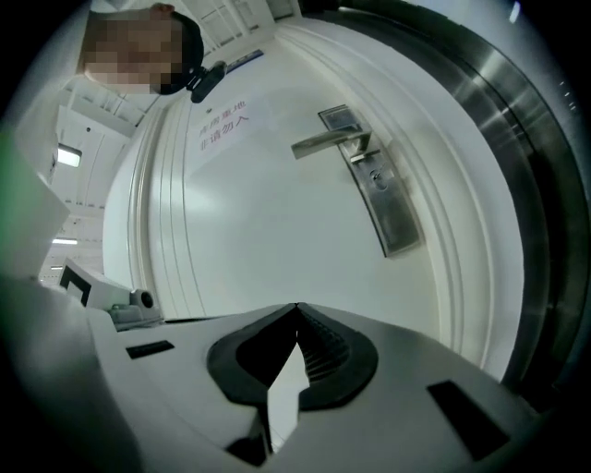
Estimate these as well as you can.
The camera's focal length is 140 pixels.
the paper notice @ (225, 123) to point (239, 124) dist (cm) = 6
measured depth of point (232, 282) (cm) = 28
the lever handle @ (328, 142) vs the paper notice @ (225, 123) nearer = lever handle
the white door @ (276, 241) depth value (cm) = 26
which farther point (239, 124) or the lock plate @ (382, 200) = point (239, 124)
